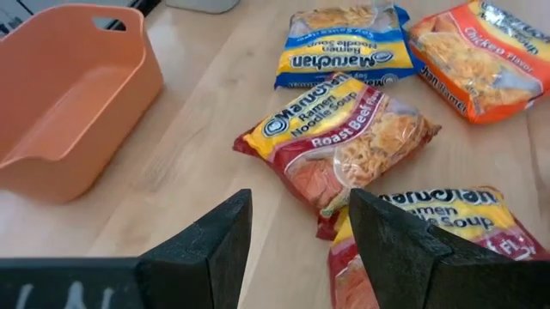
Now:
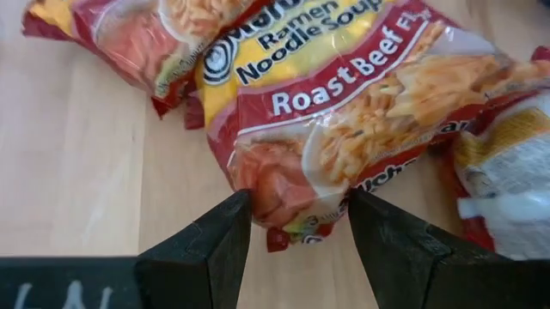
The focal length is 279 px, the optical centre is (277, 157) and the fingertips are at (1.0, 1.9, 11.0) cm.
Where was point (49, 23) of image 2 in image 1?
[251, 147]
